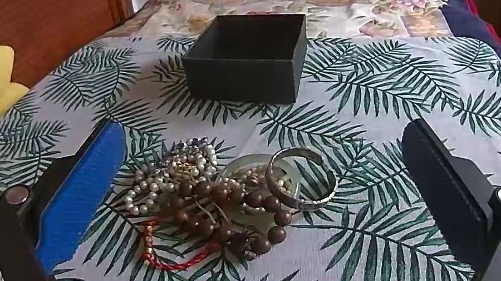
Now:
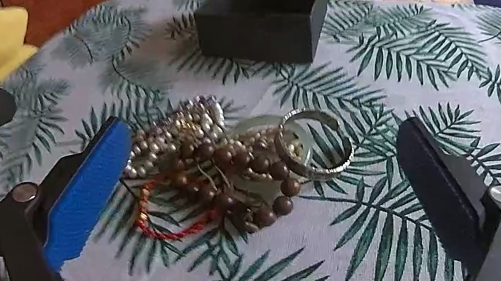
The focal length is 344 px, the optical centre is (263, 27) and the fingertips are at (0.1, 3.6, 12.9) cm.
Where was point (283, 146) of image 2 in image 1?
[273, 181]
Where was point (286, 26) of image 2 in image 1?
[270, 69]
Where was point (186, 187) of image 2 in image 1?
[187, 222]
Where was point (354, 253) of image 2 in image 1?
[344, 272]
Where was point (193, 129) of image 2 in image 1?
[189, 169]
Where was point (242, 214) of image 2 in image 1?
[241, 244]
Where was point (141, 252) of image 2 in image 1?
out of view
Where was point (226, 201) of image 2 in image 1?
[225, 234]
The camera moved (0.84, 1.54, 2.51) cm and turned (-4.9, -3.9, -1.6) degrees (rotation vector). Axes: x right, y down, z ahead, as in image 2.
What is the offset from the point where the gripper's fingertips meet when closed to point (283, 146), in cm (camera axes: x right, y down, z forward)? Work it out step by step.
Match in image 1: (273, 181)
Lens distortion: too large to triangulate
Estimated depth ≈ 22.7 cm
Right of the camera ≈ 1.4 cm
Down from the camera ≈ 8.2 cm
Offset = (right, down, depth) − fingertips = (1.4, 8.2, 22.7) − (0.1, 3.6, 12.9) = (1.3, 4.6, 9.8) cm
If I closed now, would that point be between the fingertips? no
